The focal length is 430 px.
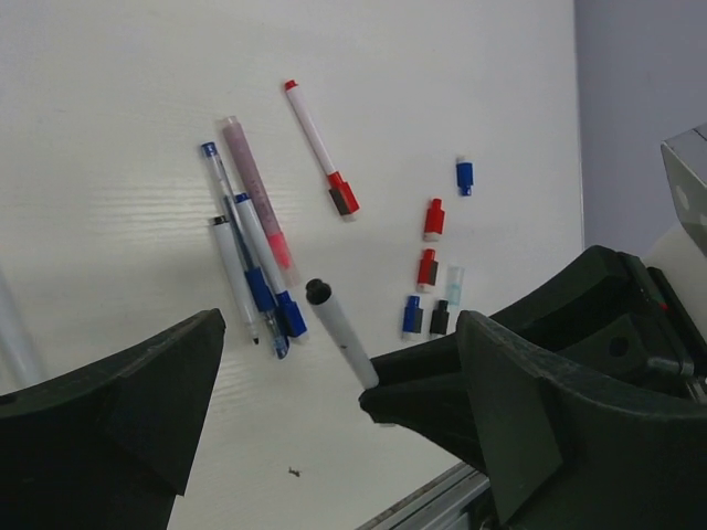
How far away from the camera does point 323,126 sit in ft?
1.072

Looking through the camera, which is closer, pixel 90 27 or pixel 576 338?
pixel 576 338

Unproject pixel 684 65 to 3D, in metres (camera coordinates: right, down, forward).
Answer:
(0.449, -0.282, 0.587)

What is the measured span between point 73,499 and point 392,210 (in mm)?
327

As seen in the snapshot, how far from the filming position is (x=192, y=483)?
10.41 inches

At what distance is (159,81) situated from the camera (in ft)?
0.818

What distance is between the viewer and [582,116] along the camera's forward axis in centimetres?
68.5

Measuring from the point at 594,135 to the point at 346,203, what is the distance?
21.25 inches

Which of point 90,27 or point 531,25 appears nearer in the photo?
point 90,27

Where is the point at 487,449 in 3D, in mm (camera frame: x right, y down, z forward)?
(36, 49, 118)

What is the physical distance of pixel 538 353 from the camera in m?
0.101

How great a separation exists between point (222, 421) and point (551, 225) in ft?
1.596

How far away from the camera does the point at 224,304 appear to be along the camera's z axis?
278 mm

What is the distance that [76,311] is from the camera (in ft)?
0.734

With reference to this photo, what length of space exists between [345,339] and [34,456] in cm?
11.9

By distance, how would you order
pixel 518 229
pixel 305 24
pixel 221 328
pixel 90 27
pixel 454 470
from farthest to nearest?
pixel 518 229 > pixel 454 470 > pixel 305 24 > pixel 90 27 > pixel 221 328

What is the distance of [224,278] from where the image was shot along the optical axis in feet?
0.911
